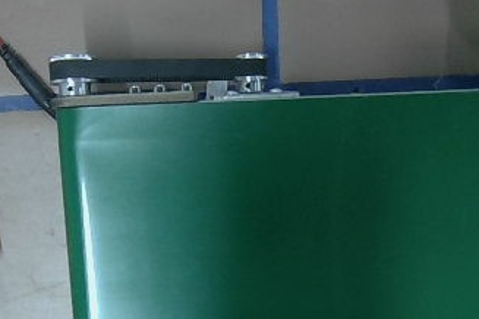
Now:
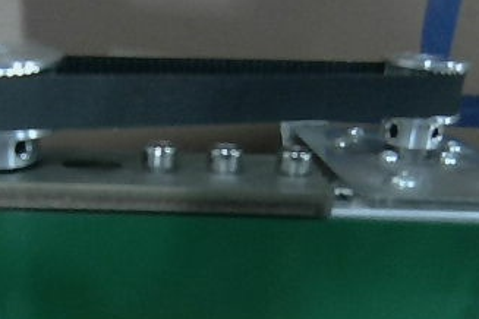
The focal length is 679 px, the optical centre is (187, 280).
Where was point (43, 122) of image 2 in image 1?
[93, 74]
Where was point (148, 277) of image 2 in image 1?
[133, 131]
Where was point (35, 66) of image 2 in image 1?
[89, 57]
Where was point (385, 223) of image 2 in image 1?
[222, 103]
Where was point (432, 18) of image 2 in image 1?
[268, 49]
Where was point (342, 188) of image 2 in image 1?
[207, 96]
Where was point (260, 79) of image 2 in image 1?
[172, 60]
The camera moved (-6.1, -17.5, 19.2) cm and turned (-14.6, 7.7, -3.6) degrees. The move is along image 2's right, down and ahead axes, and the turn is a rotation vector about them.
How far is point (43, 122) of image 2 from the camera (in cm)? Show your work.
Match in image 1: (93, 74)
Lens distortion: small
Corrected for the turn = (93, 74) rotated by (14.6, -7.7, 3.6) degrees = (0, -156)
Shift in y = -156 - 122 = -278 px
Pixels from centre = -156 - 280 = -436 px
Depth = (focal length × move down - pixels from centre × move ahead) / shift = (679 × (-17.5) - (-436) × 19.2) / (-278) = (-11882.5 - (-8371.2)) / (-278) = -3511.3 / (-278) = 12.6 cm
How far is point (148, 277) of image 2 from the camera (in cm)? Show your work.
Match in image 1: (133, 131)
Lens distortion: small
Corrected for the turn = (133, 131) rotated by (14.6, -7.7, 3.6) degrees = (46, -78)
Shift in y = -78 - 277 = -355 px
Pixels from centre = -78 - 280 = -358 px
Depth = (focal length × move down - pixels from centre × move ahead) / shift = (679 × (-17.5) - (-358) × 19.2) / (-355) = (-11882.5 - (-6873.6)) / (-355) = -5008.9 / (-355) = 14.1 cm
